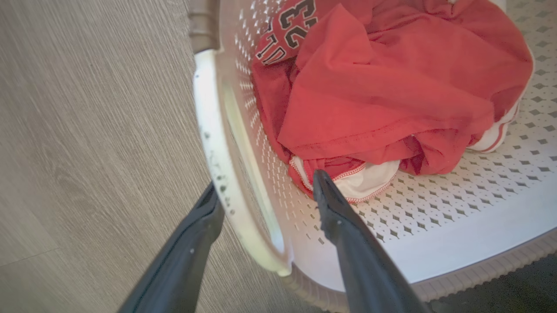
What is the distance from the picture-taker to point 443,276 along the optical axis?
0.137 meters

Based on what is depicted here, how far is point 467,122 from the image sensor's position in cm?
15.6

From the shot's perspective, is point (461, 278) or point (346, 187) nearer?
point (461, 278)

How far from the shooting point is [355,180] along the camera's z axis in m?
0.198

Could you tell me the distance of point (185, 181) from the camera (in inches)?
10.26

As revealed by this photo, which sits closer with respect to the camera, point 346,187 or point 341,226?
point 341,226

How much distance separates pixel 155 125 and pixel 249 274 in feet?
0.800

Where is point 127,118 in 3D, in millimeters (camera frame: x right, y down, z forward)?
(-167, -33, 233)

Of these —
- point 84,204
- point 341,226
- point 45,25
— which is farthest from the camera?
point 84,204

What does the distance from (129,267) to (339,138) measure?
1.106ft

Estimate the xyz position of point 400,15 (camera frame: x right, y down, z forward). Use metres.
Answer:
(0.106, -0.115, 0.179)

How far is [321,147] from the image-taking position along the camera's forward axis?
17.1 centimetres

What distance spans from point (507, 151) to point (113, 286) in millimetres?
522

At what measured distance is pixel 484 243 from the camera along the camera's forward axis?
0.147 m

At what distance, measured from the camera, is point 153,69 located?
0.224 metres

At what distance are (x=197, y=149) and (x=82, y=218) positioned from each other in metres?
0.181

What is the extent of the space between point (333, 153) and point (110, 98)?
240 millimetres

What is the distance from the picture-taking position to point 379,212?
196 mm

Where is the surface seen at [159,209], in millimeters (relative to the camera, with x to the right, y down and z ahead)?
(-151, 78, 268)

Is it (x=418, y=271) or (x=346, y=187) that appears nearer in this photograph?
(x=418, y=271)

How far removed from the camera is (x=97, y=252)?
28.0cm

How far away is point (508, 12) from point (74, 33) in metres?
0.427

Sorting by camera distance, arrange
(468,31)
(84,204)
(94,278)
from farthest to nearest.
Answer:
(94,278)
(84,204)
(468,31)
